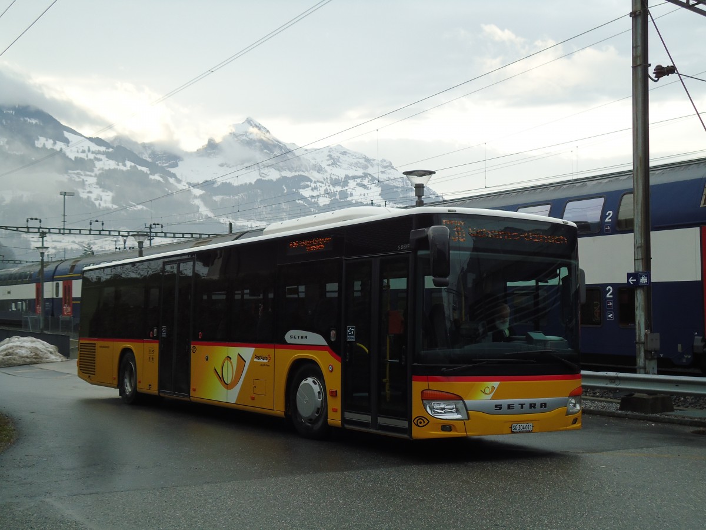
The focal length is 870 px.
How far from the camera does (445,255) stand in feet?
29.8

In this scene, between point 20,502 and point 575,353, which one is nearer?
point 20,502

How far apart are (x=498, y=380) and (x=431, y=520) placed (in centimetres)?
311

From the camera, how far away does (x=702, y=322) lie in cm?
1705

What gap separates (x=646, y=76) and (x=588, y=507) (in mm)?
10891

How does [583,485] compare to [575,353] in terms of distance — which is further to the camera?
[575,353]

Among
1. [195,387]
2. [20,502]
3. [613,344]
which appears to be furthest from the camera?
[613,344]

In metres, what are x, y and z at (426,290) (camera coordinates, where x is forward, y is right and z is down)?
(9.60, 0.81, 0.28)

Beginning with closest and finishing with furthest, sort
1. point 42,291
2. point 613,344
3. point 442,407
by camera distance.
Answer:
point 442,407 < point 613,344 < point 42,291

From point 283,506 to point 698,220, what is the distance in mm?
12769

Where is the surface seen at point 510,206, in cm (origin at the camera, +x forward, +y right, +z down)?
(2161, 390, -145)

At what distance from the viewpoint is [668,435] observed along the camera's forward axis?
11.8 metres

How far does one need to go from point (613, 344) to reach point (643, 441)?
806 cm

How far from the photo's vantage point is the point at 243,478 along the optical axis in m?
8.45

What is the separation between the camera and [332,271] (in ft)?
36.9

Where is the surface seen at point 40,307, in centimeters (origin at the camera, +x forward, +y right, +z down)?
(5044, -1805, 247)

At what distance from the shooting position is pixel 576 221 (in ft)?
65.5

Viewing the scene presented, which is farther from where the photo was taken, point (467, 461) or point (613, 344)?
point (613, 344)

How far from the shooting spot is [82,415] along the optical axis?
587 inches

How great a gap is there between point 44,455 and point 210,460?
219cm

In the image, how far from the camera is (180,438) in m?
11.7

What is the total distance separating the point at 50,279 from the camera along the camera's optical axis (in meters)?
55.1

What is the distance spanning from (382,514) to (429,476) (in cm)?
177
